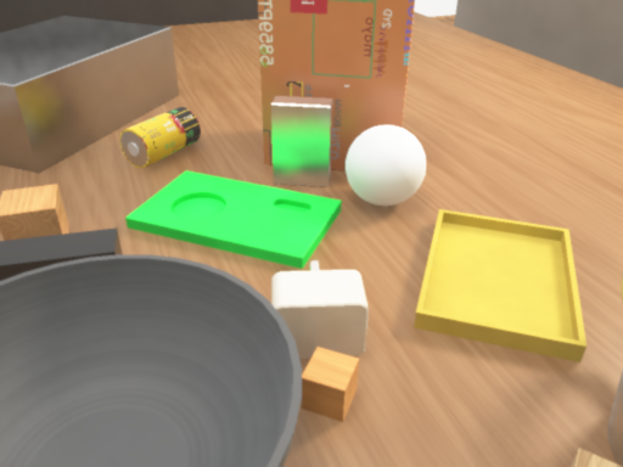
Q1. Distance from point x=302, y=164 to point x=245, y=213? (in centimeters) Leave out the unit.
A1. 6.8

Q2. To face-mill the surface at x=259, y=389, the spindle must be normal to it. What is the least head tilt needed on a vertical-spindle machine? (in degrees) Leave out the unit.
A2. 56

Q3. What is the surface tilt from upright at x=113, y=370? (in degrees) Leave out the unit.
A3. 55

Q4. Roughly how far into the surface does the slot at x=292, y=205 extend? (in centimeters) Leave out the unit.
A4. 0.4

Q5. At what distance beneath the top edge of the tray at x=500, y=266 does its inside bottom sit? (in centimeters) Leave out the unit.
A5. 0.8

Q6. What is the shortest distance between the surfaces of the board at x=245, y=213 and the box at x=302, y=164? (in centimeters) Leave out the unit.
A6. 1.8

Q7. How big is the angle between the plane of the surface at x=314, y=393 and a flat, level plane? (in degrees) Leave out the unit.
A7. 90

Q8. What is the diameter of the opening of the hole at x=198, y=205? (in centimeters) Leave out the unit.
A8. 3.8

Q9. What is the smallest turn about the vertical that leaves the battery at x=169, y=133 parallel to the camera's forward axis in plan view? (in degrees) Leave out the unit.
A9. 32

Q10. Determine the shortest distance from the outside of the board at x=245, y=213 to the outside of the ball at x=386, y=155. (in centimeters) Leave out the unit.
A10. 1.2

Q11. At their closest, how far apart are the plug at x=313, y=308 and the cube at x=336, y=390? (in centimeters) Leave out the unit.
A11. 1.2

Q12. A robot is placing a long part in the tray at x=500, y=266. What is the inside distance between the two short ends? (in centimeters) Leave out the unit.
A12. 10.6

